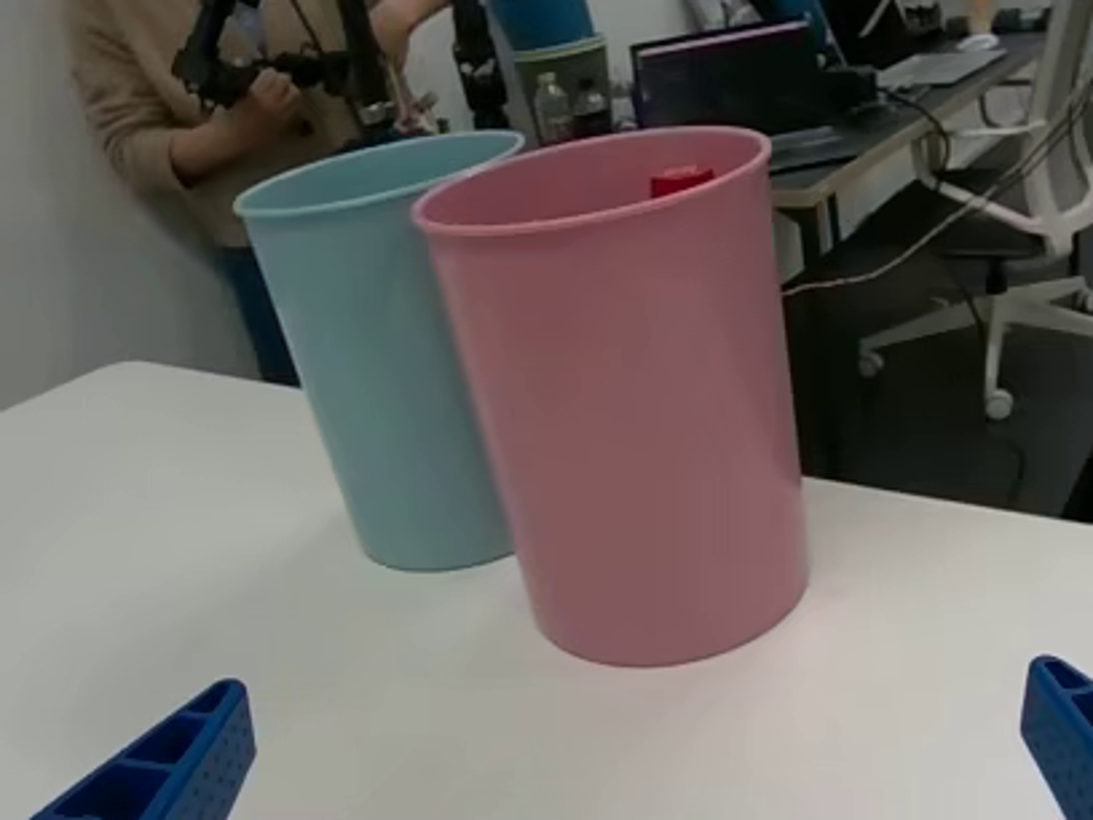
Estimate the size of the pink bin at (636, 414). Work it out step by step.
Real size ≈ 26.8 cm
Edges: (588, 143), (639, 666)
Size in pixels = √((639 − 588)² + (666 − 143)²) = 525 px
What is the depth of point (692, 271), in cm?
42.1
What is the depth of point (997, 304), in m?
2.40
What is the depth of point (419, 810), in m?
0.43
